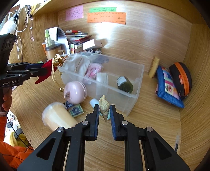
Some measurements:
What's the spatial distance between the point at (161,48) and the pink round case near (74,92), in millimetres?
That's roughly 383 millimetres.
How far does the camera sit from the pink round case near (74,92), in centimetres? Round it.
The camera is 19 centimetres from the pink round case near (74,92).
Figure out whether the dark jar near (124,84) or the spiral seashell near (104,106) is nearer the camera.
Should be the spiral seashell.
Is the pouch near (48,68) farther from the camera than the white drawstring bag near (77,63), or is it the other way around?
The white drawstring bag is deeper.
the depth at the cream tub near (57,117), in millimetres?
It's about 128 millimetres away.
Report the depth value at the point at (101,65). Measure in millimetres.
It's roughly 321 millimetres from the lens.
